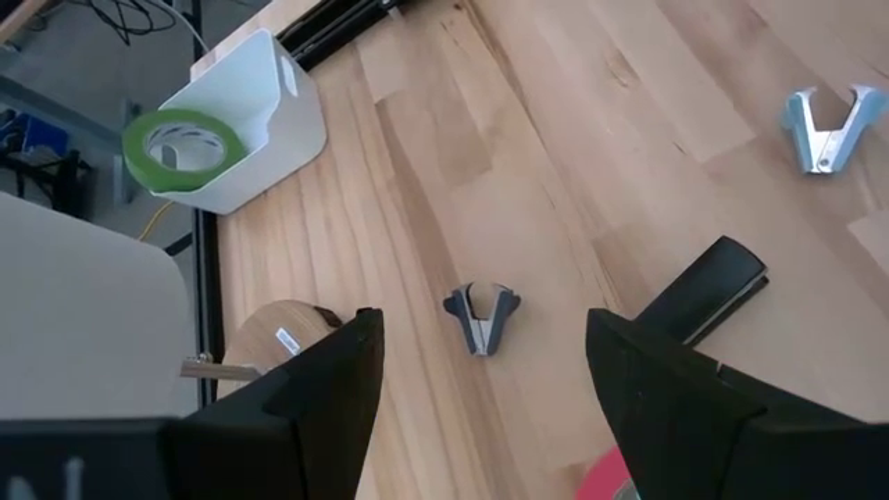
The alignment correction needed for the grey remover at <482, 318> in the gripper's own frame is 1.7 cm right and 11.7 cm down.
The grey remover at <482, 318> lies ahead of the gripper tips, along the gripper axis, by 22.6 cm.
